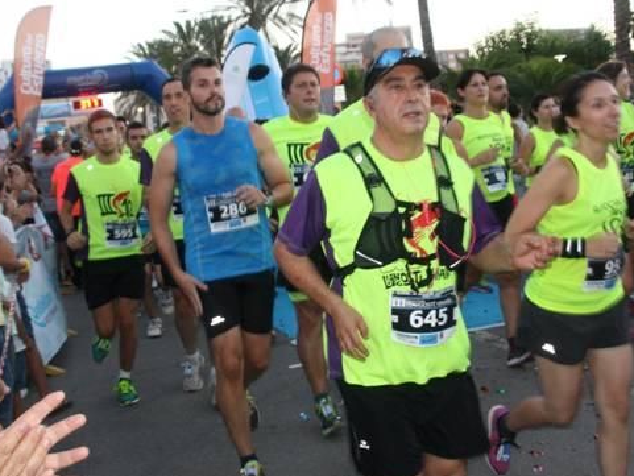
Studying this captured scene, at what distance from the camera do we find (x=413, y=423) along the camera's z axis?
9.89 feet

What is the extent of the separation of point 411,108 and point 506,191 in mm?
4542

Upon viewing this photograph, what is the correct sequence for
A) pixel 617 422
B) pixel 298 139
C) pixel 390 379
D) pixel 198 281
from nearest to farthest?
pixel 390 379 < pixel 617 422 < pixel 198 281 < pixel 298 139

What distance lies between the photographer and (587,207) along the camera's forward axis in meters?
3.71

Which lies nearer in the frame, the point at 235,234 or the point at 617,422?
the point at 617,422

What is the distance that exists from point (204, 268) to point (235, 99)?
254 inches

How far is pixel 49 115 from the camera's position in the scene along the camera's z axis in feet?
174

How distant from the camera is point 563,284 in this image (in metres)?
3.75

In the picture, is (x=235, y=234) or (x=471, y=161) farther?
(x=471, y=161)

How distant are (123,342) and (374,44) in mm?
3664

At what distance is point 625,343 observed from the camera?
3.65 meters

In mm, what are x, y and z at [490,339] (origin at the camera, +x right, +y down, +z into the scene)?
(1450, 845, 6875)

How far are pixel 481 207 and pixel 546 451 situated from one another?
6.45ft

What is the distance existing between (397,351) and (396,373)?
8 cm

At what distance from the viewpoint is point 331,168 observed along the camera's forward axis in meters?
3.04

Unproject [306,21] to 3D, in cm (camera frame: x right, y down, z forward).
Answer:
(-18, -367, 1394)

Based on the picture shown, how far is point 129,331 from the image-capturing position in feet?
20.8

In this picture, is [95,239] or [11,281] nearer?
[11,281]

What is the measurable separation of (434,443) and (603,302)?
1173 millimetres

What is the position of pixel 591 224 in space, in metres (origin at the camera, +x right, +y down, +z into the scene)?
(1.24, -0.06, 3.73)

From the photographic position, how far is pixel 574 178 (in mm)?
3671

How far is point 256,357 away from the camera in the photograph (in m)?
4.61

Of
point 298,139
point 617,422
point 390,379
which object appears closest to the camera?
point 390,379
